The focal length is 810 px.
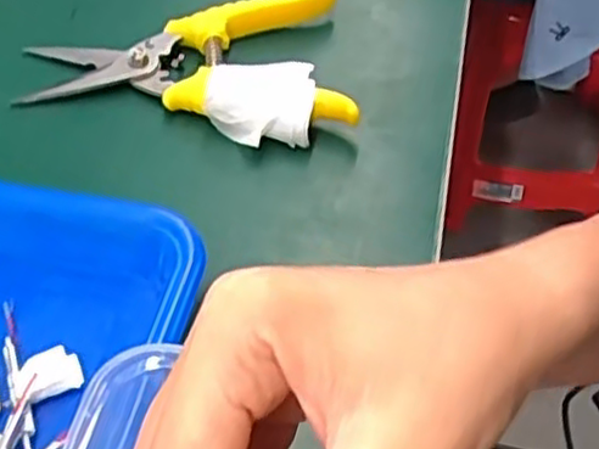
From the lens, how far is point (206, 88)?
41.3cm

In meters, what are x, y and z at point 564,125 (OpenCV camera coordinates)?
(0.461, -0.173, 1.371)

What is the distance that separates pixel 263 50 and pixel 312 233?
134 millimetres

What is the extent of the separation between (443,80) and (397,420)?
0.290 metres

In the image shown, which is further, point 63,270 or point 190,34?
point 190,34

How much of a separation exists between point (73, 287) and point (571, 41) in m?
0.766

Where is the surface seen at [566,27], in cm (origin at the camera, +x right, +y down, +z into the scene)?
(31.5, -23.4, 92.9)

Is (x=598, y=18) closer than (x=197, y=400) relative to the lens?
No

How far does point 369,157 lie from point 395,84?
5.7 centimetres

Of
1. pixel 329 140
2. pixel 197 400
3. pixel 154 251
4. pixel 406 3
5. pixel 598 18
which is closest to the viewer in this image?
pixel 197 400

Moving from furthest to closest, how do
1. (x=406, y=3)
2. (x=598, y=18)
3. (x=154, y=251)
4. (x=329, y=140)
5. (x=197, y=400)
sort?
(x=598, y=18) → (x=406, y=3) → (x=329, y=140) → (x=154, y=251) → (x=197, y=400)

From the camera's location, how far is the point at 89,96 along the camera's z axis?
1.415ft

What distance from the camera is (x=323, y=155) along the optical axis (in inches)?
16.13

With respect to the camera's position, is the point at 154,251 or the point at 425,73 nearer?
the point at 154,251

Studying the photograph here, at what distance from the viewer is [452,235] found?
1.258 meters

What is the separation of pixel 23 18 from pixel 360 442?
14.73 inches

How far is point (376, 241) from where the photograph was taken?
14.54 inches

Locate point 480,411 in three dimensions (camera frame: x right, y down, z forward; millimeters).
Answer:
(42, 43, 184)

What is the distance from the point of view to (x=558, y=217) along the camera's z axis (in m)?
1.180

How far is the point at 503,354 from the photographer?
19.2cm

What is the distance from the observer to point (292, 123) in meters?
0.396

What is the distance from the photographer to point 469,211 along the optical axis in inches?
48.19

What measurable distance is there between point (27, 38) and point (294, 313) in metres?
0.334
